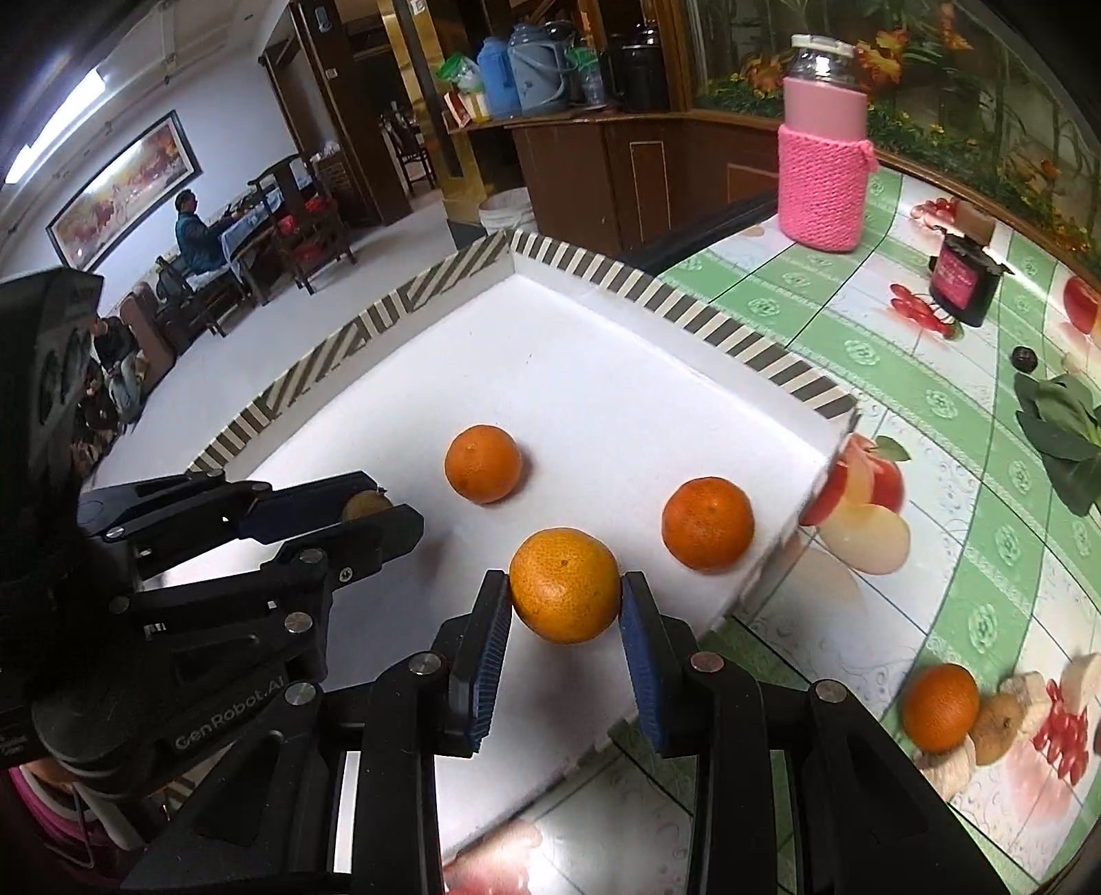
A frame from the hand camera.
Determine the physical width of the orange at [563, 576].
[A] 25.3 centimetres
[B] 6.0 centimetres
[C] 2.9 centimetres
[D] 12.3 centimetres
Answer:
[C]
